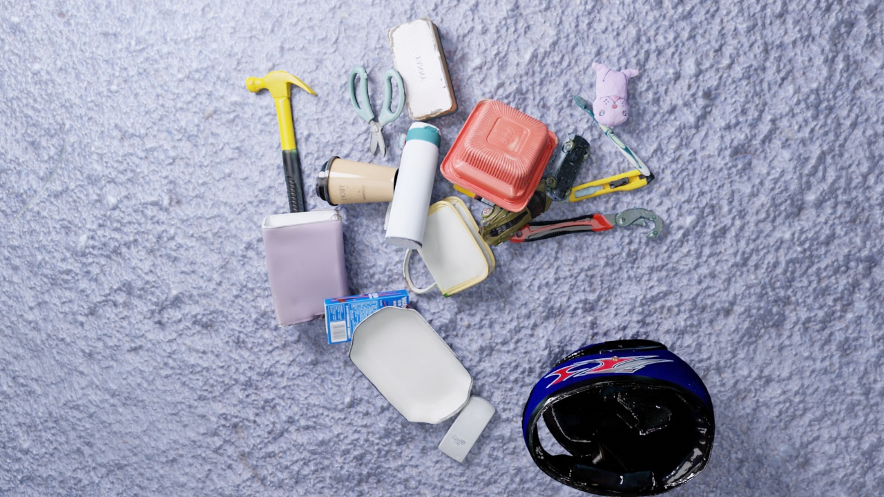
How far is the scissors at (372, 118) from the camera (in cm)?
116.0
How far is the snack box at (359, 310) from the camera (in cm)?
119.1
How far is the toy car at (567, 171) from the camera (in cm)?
111.4
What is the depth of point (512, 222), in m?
1.105
